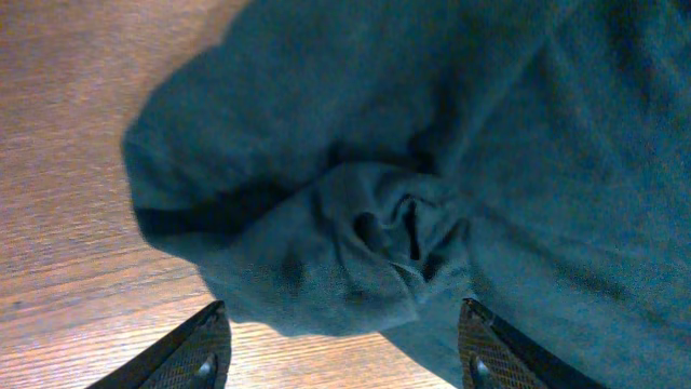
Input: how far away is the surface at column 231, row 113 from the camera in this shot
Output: The surface at column 231, row 113 sits about 0.162 metres away.
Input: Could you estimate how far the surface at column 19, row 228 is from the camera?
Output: That's 0.170 metres.
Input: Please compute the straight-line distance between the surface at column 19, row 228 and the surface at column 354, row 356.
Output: Approximately 0.174 metres.
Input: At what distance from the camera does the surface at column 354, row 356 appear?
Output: It's 0.164 metres away.
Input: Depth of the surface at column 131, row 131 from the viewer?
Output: The depth is 0.167 metres.
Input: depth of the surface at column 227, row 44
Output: The surface at column 227, row 44 sits about 0.171 metres away.
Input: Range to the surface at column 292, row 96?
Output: It's 0.167 metres away.
